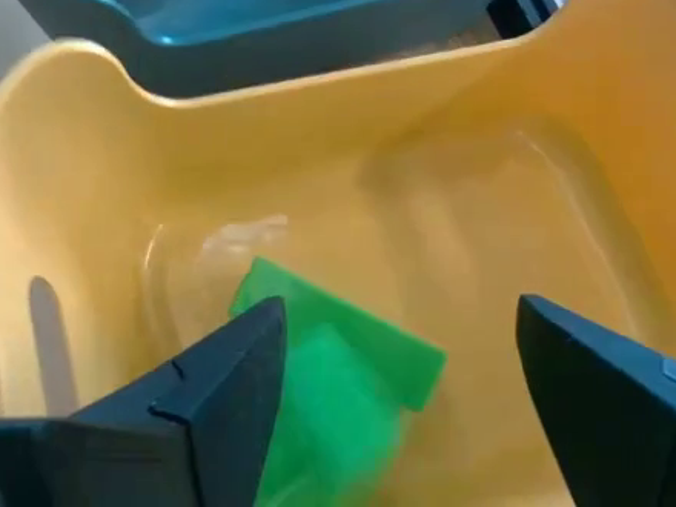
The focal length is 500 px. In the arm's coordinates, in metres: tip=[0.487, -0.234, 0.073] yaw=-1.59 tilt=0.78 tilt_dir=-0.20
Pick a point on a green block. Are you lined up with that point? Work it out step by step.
Green block: pixel (337, 369)
Going straight down, the gripper lands at: (371, 349)
Error right in the image ≈ -0.010 m
Error up in the image ≈ -0.006 m
Image right, in the arm's axes = (cos(yaw), sin(yaw)) = (cos(-1.59), sin(-1.59)) = (-0.019, -1.000)
Image up, in the arm's axes = (-sin(yaw), cos(yaw)) = (1.000, -0.019)
Move = error right × image right + error up × image up = -0.010 × (-0.019, -1.000) + (-0.006) × (1.000, -0.019) = (-0.006, 0.010) m
New position = tip + move = (0.487, -0.234) + (-0.006, 0.010) = (0.481, -0.224) m
Distance to move = √((-0.006)² + 0.010²) = 0.012 m
Lined up (within 0.02 m)? 0.012 < 0.02, so yes
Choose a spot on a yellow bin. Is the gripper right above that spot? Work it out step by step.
Yellow bin: pixel (596, 185)
Going straight down, the gripper lands at: (371, 349)
Error right in the image ≈ 0.098 m
Error up in the image ≈ 0.072 m
Image right, in the arm's axes = (cos(yaw), sin(yaw)) = (cos(-1.59), sin(-1.59)) = (-0.019, -1.000)
Image up, in the arm's axes = (-sin(yaw), cos(yaw)) = (1.000, -0.019)
Move = error right × image right + error up × image up = 0.098 × (-0.019, -1.000) + 0.072 × (1.000, -0.019) = (0.070, -0.099) m
New position = tip + move = (0.487, -0.234) + (0.070, -0.099) = (0.557, -0.333) m
Distance to move = √(0.070² + (-0.099)²) = 0.121 m
Lined up (within 0.02 m)? 0.121 ≥ 0.02, so no
